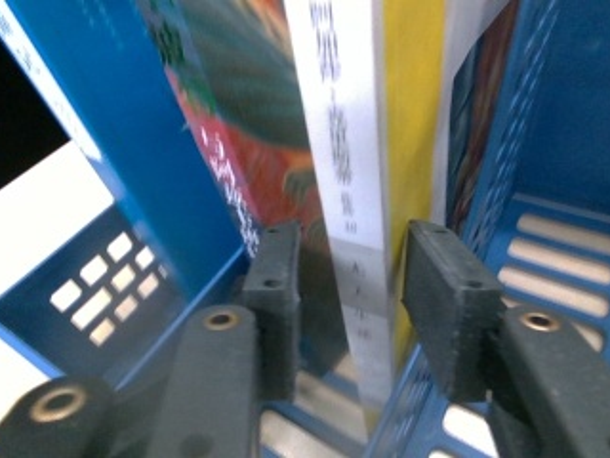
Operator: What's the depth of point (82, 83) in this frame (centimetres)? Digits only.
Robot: 15.1
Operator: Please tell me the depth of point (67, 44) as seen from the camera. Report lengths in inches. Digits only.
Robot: 5.7
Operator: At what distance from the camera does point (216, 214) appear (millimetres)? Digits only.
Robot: 218
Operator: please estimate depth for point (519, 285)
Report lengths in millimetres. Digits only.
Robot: 242
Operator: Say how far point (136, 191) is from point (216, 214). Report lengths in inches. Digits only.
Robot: 1.8
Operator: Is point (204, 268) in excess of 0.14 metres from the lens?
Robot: Yep
